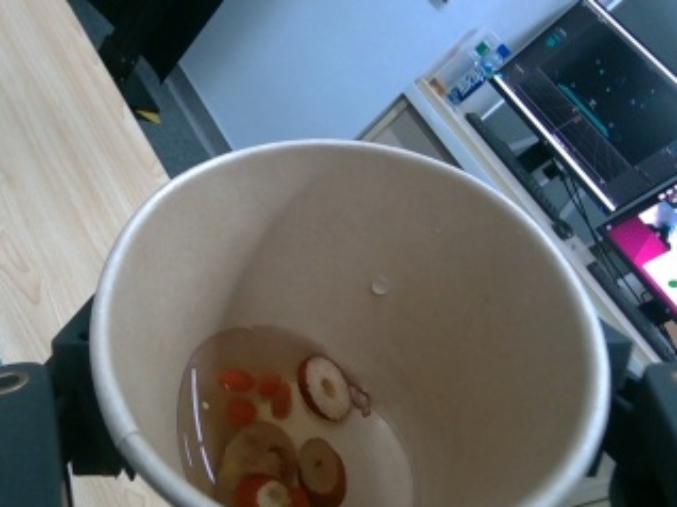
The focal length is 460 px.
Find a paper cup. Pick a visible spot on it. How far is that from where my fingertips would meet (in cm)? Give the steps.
Where the fingertips would meet: at (314, 282), depth: about 11.2 cm
Paper cup: at (424, 243), depth: about 10.2 cm
Ahead = object depth - fingertip depth = 10.2 - 11.2 = -1.0 cm
Right of the fingertips: about 2.4 cm
Down from the fingertips: about -0.9 cm
Distance = sqrt(ahead^2 + right^2 + down^2) = sqrt((-1.0)^2 + 2.4^2 + (-0.9)^2) = 2.8 cm
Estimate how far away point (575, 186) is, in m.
1.590
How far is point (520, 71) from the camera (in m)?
1.552
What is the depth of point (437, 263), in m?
0.101
